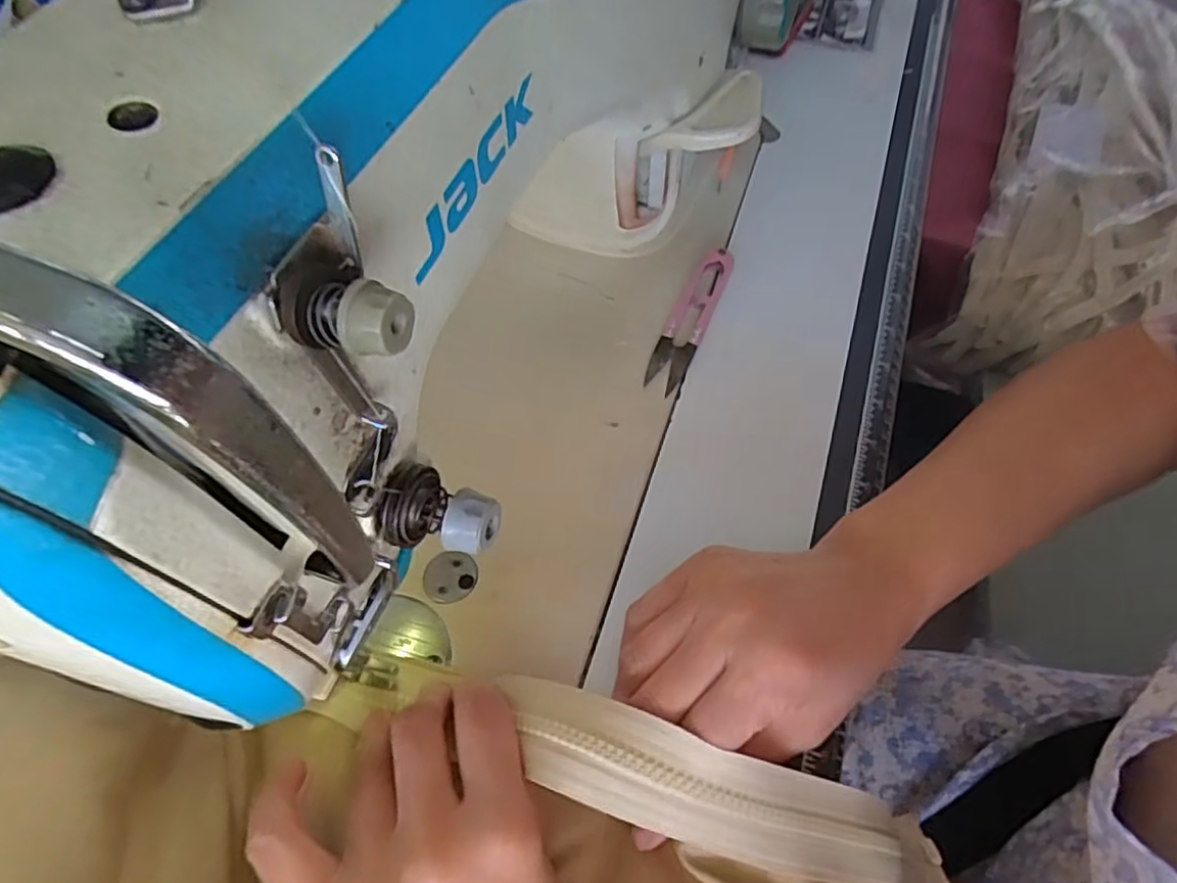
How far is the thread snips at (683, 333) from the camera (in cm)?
38.2
